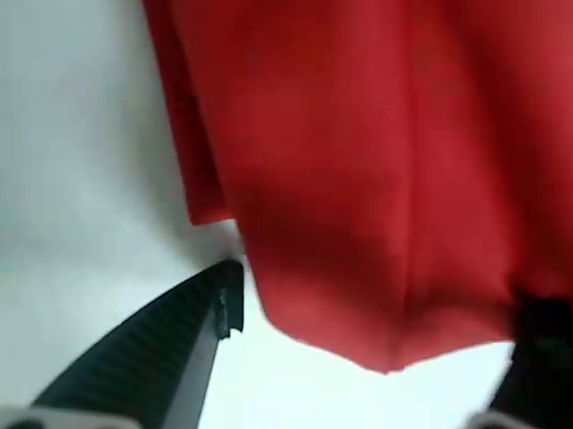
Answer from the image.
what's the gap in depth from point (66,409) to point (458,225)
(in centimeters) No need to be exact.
4 centimeters.

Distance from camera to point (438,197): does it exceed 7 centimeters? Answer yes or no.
Yes.

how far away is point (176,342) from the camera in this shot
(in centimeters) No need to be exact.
10 centimeters.

